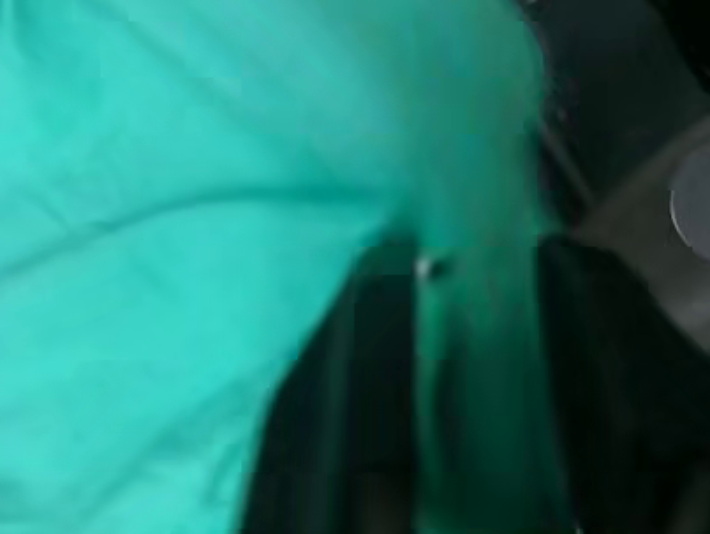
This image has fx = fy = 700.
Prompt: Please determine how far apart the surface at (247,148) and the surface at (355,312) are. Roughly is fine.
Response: 5 cm.

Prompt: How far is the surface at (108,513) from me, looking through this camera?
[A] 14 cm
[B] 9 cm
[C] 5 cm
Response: A

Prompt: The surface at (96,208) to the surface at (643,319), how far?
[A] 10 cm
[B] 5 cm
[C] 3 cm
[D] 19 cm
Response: A

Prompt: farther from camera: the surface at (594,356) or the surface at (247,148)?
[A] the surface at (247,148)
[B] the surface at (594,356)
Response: A

